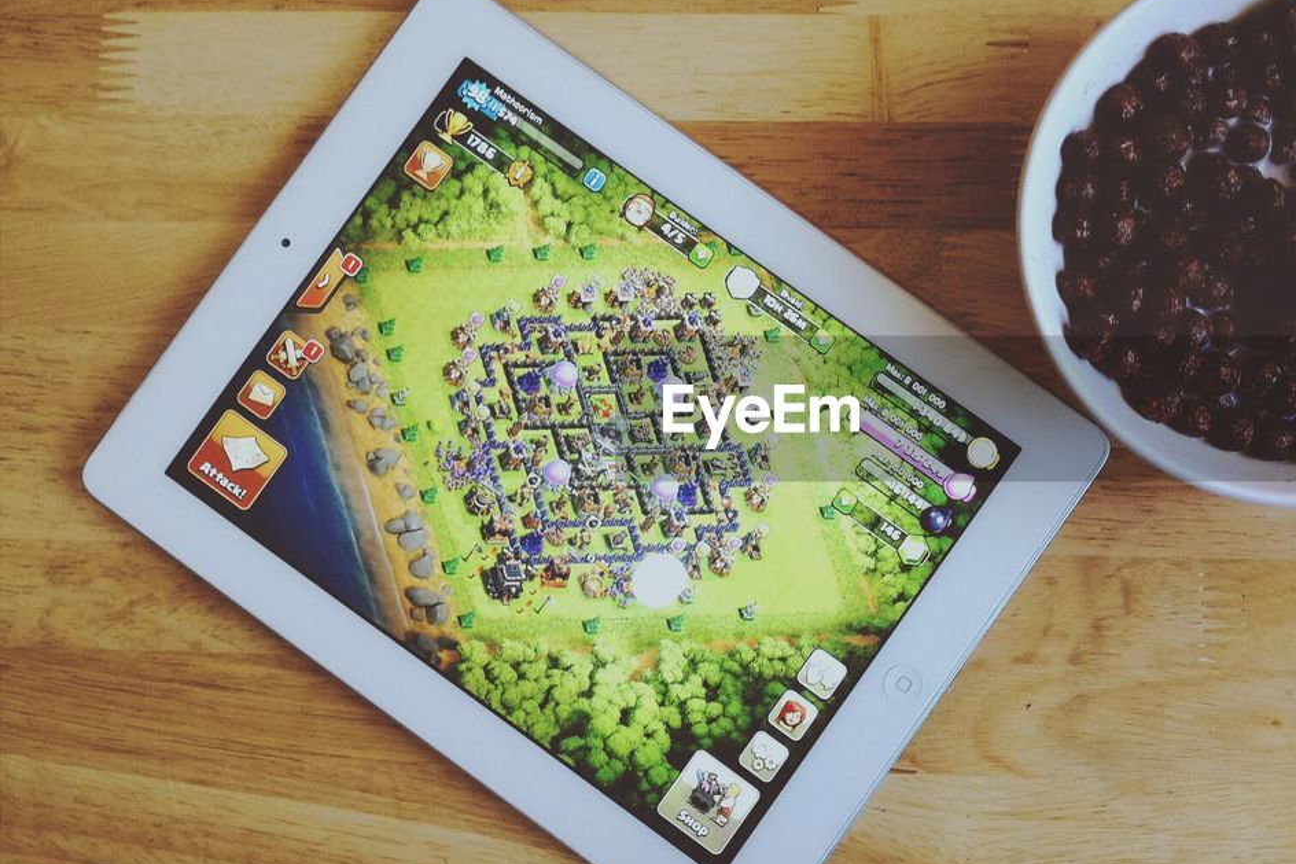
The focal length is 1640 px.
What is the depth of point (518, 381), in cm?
50.9
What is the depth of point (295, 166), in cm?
52.4
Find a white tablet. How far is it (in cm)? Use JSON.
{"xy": [597, 464], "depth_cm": 50.7}
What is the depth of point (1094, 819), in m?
0.507
